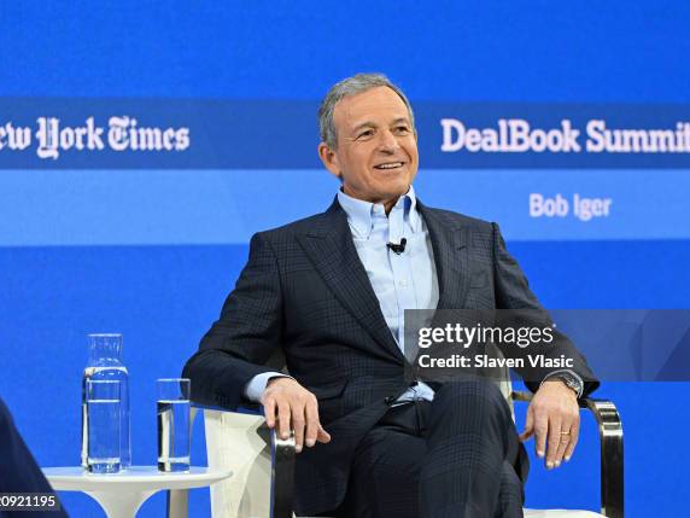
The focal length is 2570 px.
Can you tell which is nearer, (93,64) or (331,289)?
(331,289)

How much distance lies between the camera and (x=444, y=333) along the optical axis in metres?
6.26

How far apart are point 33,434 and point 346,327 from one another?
2.45 m

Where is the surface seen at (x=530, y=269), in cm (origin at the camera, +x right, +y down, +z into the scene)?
(64, 4, 894)

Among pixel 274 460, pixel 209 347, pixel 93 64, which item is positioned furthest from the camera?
pixel 93 64

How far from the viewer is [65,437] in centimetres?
844

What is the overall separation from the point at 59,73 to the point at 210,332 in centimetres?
239

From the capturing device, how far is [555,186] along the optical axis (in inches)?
352

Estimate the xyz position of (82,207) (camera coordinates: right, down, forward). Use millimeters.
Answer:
(-866, -171, 8482)

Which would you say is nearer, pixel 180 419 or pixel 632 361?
pixel 180 419

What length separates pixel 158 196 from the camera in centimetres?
855

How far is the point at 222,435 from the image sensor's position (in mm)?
5956

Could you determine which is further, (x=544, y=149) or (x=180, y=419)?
(x=544, y=149)

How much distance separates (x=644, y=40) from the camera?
912 cm

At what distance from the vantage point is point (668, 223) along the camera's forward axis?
29.9 ft

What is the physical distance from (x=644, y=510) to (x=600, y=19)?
5.70ft

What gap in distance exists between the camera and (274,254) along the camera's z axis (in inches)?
254

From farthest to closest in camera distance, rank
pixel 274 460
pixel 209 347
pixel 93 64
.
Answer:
pixel 93 64
pixel 209 347
pixel 274 460

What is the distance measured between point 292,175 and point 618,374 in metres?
1.37

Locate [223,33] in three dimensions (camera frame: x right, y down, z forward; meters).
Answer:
(-0.41, -0.76, 8.62)

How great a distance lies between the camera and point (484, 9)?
8.95m

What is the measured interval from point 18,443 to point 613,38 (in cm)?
508

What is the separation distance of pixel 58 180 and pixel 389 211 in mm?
2127
